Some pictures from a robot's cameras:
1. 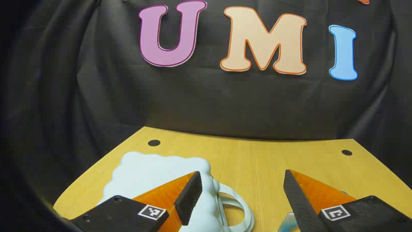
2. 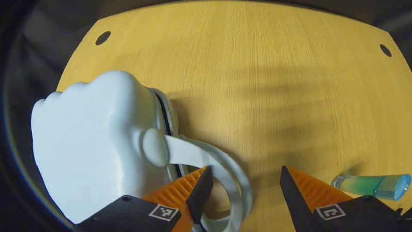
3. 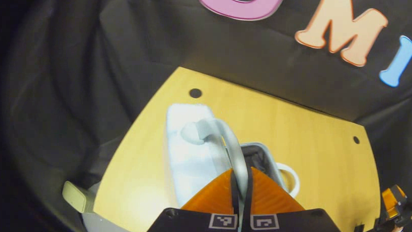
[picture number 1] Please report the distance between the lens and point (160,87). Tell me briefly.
It's roughly 673 mm from the lens.
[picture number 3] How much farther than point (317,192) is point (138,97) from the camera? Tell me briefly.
By about 515 mm.
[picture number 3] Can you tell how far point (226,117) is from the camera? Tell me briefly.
Maybe 581 mm.
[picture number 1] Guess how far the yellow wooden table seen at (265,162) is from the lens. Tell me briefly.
Close to 486 mm.
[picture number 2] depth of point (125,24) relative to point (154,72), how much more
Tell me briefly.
Just about 61 mm.
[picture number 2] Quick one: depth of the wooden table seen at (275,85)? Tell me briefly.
It's about 228 mm away.
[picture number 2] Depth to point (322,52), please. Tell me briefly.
Roughly 229 mm.
